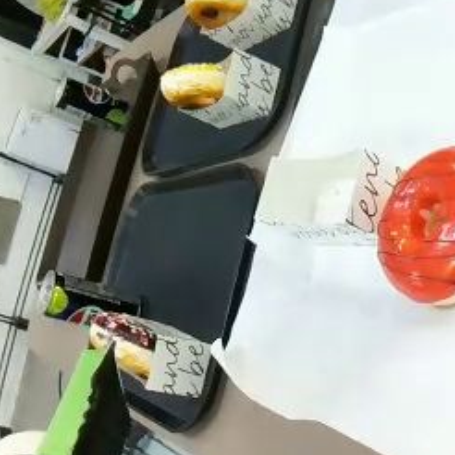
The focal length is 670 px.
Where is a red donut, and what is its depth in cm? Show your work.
Position in the image: (446, 222)
Edges: (445, 148), (445, 304)
Size in pixels = 304 - 148 = 156 px
Physical size ~ 9.0 cm
Depth = focal length * physical size / size in pixels = 670 * 9.0 / 156 = 38.7 cm
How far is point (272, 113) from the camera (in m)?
0.652
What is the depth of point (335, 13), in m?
0.586
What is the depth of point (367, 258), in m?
0.432
